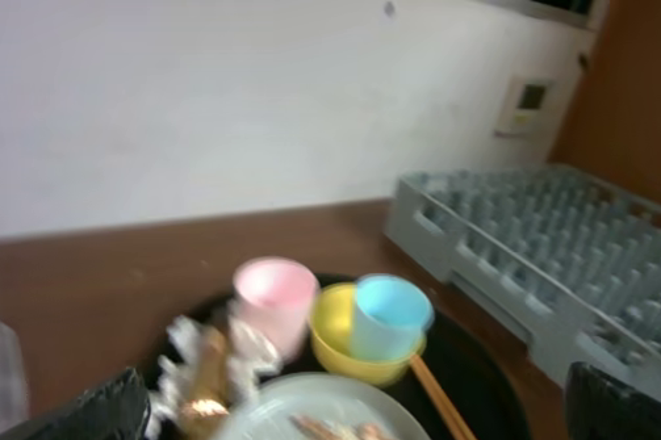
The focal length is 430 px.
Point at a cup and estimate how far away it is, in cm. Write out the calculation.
Pixel: (393, 310)
Endpoints: (388, 360), (396, 277)
Apparent size = sqrt((396 - 388)^2 + (360 - 277)^2) = 83 px
Actual size ≈ 8.7 cm
Depth = focal length * actual size / apparent size = 430 * 8.7 / 83 = 45.1 cm
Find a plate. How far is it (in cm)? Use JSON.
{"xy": [341, 401], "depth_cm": 41.0}
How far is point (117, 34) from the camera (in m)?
0.48
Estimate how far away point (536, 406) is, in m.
0.47
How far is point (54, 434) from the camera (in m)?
0.07
